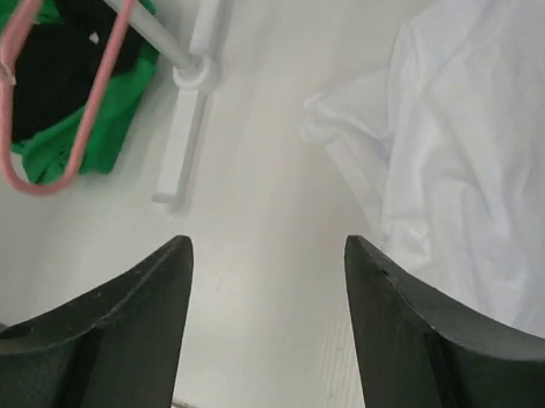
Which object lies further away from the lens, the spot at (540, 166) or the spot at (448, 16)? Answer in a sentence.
Out of the spot at (540, 166) and the spot at (448, 16), the one further from the camera is the spot at (448, 16).

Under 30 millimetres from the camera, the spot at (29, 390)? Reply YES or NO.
NO

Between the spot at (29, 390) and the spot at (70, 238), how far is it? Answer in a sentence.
Measured in 3D, the distance from the spot at (70, 238) to the spot at (29, 390) is 611 millimetres.

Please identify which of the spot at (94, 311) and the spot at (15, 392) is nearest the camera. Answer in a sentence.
In the depth comparison of the spot at (94, 311) and the spot at (15, 392), the closer one is the spot at (15, 392).

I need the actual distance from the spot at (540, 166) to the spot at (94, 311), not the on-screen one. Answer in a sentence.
Between the spot at (540, 166) and the spot at (94, 311), the distance is 337 millimetres.

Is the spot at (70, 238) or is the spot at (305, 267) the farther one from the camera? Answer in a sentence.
As for the spot at (70, 238) and the spot at (305, 267), the farther away is the spot at (70, 238).

